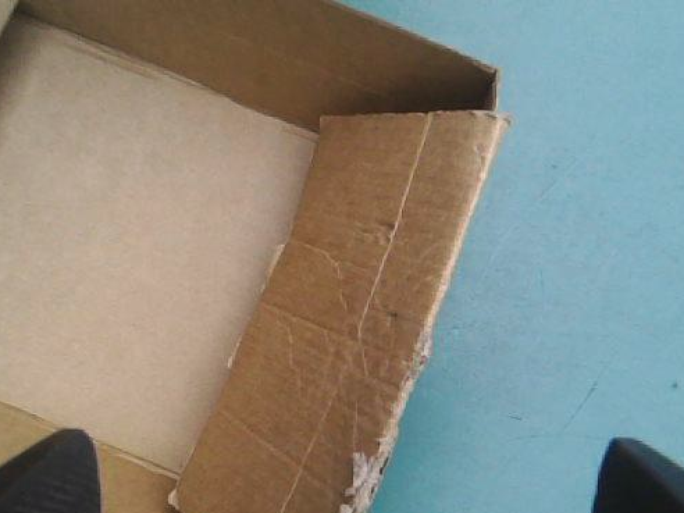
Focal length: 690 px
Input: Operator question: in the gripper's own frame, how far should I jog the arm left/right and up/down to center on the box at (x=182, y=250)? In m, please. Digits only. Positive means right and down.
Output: (-0.078, 0.021)
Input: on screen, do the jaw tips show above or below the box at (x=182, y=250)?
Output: below
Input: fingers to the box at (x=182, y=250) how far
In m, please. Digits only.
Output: 0.228
